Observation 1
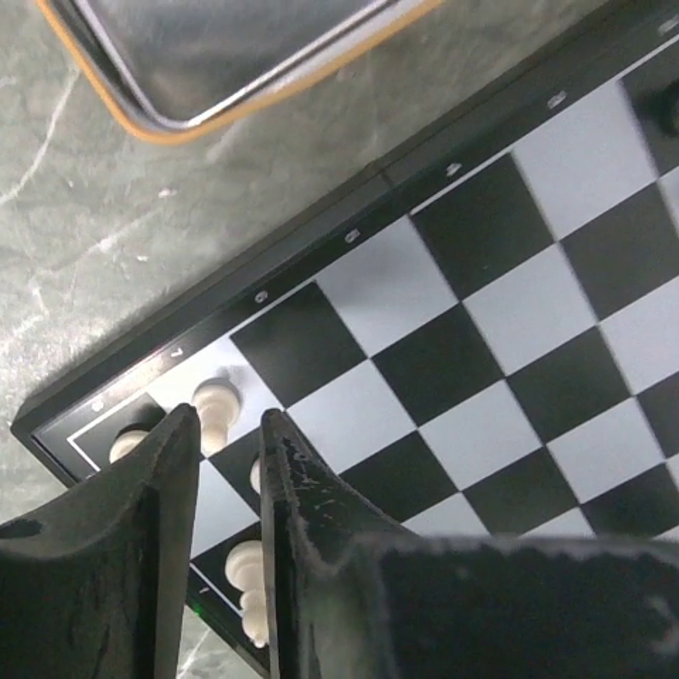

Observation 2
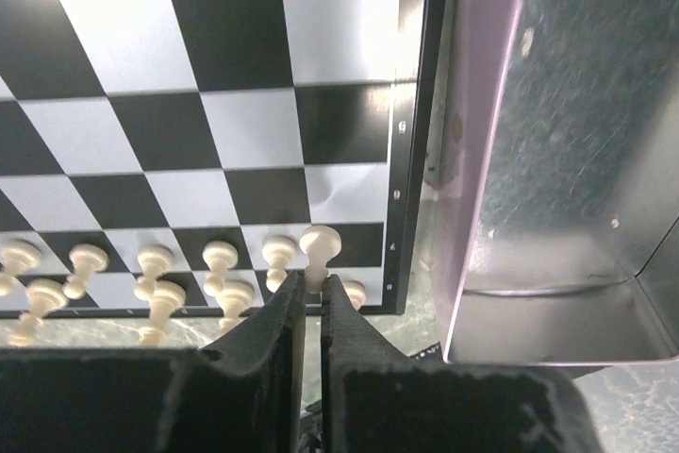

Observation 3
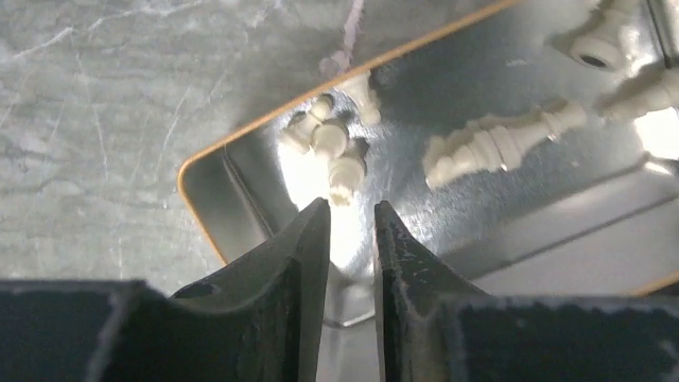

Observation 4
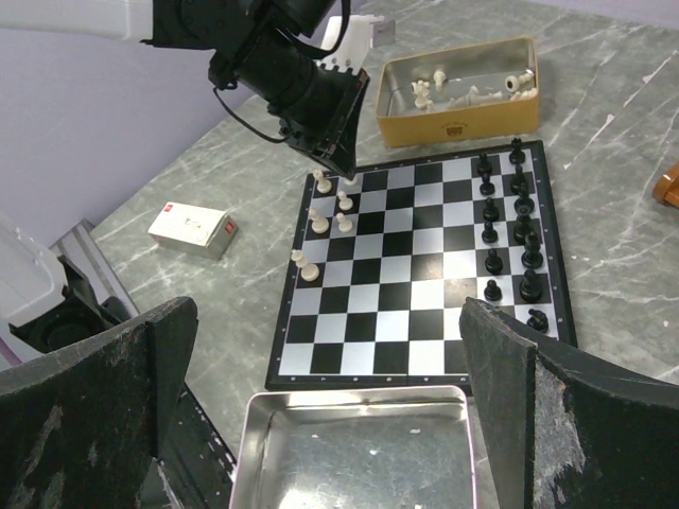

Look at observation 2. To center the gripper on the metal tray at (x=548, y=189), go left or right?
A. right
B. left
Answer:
A
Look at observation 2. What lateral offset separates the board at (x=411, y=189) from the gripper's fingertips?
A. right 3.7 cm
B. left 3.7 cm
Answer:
A
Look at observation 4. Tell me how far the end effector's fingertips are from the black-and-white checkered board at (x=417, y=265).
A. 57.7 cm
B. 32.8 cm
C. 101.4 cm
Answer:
B
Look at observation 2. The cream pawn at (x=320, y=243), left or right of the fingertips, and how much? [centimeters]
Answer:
Right 0.1 cm.
